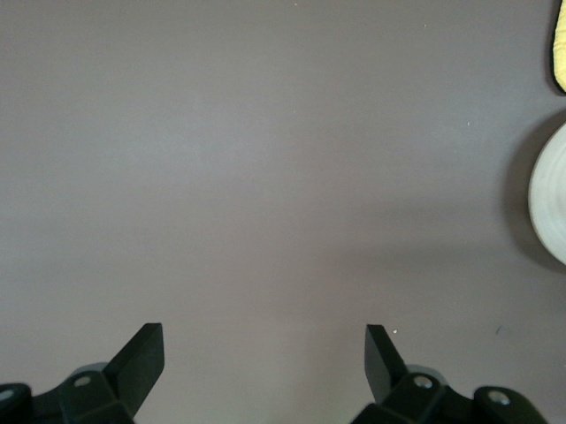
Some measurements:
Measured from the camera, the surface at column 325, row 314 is 25.2 in away.
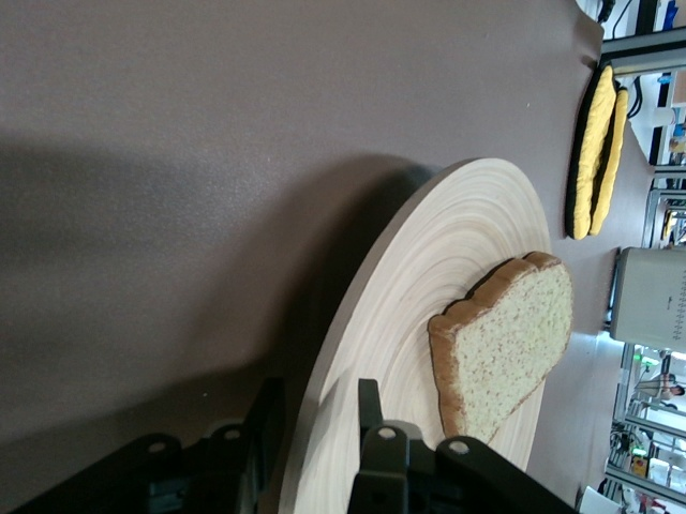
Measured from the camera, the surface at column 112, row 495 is 3.6 in away.
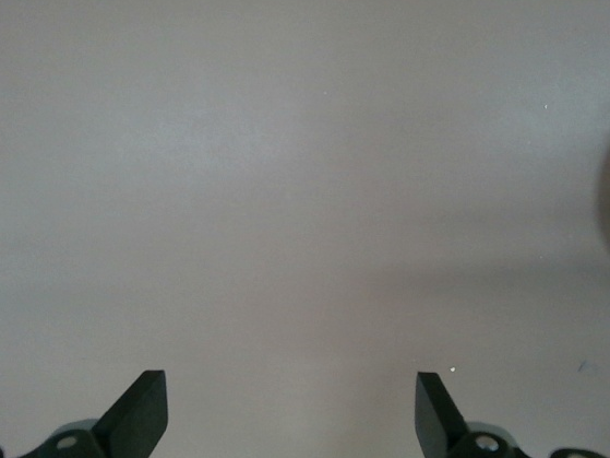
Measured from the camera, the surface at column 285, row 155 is 23.6 in away.
